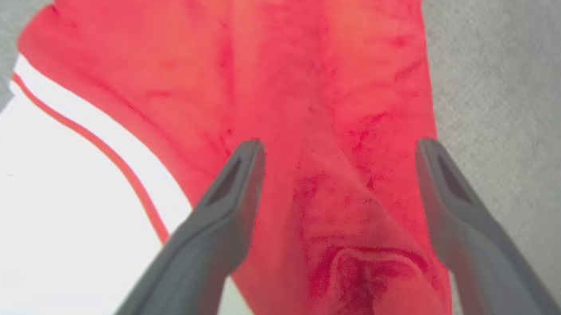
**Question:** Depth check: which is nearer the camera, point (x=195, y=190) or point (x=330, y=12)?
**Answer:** point (x=195, y=190)

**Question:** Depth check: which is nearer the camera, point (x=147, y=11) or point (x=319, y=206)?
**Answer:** point (x=319, y=206)

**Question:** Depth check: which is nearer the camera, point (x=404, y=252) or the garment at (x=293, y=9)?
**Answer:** point (x=404, y=252)

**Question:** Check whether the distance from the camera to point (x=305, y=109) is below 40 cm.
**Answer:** Yes

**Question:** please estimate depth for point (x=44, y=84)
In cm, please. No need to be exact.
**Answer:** 17

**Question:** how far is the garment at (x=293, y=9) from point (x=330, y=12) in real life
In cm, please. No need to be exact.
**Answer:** 2

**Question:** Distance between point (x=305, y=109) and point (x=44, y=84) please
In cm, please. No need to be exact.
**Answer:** 11

